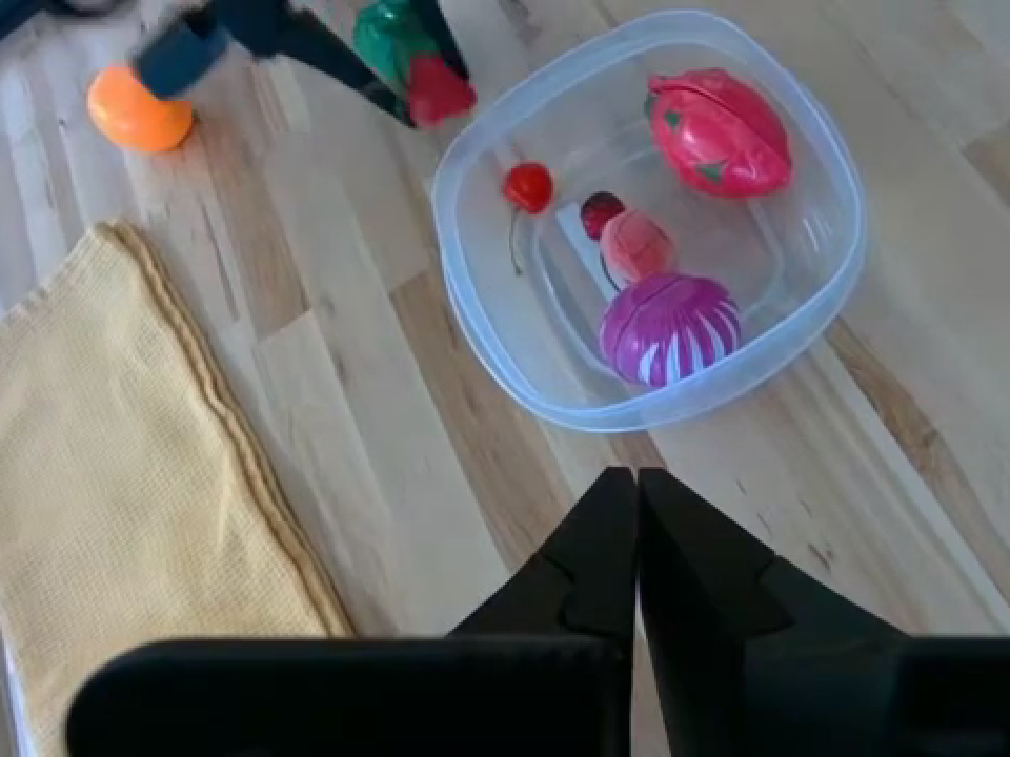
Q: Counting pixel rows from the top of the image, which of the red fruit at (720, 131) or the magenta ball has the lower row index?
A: the red fruit
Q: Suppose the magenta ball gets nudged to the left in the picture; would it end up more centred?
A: yes
